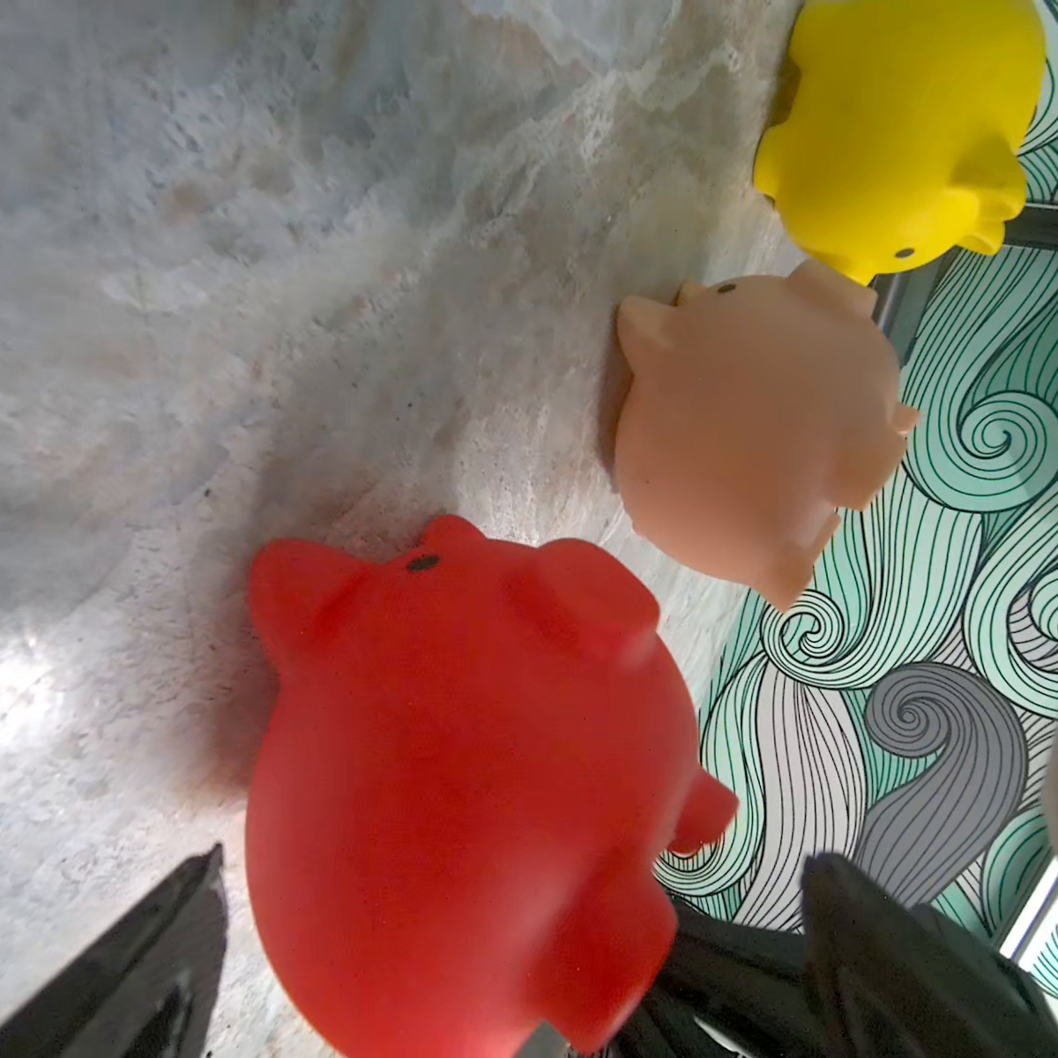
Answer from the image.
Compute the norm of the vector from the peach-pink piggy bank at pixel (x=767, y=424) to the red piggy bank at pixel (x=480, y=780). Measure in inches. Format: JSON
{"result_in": 6.3}
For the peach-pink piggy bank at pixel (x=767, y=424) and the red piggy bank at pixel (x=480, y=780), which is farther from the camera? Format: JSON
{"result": "peach-pink piggy bank"}
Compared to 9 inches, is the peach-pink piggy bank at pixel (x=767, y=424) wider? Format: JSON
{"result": false}
